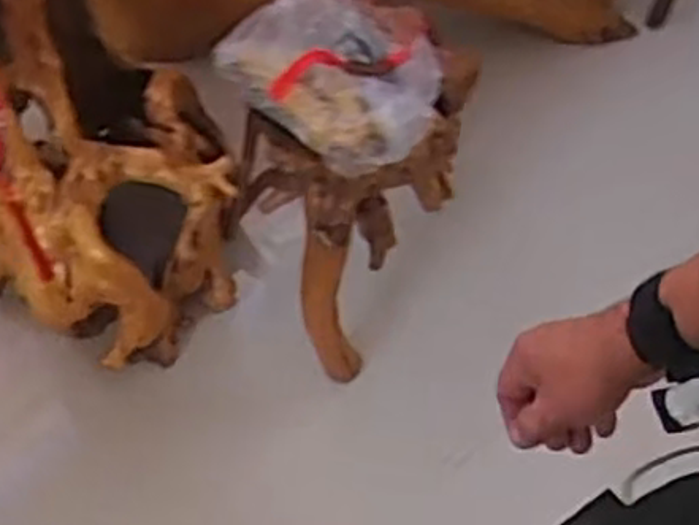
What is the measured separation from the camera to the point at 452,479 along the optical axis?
162.3 centimetres

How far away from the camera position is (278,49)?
4.368 ft

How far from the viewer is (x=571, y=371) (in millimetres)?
735

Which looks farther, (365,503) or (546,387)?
(365,503)

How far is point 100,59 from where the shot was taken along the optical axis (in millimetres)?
1577

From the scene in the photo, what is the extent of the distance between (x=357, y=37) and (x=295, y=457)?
2.103 ft

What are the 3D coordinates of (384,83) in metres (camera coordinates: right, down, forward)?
(0.044, -0.228, 1.351)

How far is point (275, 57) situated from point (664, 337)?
0.782 metres

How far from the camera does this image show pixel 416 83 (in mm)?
1399

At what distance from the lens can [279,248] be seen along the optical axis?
2.161m

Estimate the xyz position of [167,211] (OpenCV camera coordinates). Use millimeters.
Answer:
(-273, -76, 1578)

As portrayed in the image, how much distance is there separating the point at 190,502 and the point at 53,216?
480 mm

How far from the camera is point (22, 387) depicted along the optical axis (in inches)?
84.29

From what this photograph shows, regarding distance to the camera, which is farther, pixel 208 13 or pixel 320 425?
pixel 208 13

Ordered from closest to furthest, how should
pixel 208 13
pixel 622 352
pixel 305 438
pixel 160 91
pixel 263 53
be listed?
1. pixel 622 352
2. pixel 263 53
3. pixel 160 91
4. pixel 305 438
5. pixel 208 13

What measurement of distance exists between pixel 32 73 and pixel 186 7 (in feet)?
1.671

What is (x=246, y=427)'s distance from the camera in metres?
1.635

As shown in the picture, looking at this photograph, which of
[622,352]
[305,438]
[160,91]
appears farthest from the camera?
[305,438]

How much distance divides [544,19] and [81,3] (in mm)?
905

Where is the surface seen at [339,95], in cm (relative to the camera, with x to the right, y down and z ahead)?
(-1.2, -20.7, 131.7)

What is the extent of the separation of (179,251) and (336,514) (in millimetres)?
459

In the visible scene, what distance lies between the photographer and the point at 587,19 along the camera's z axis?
6.708 ft

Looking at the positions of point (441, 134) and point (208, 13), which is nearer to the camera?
point (441, 134)
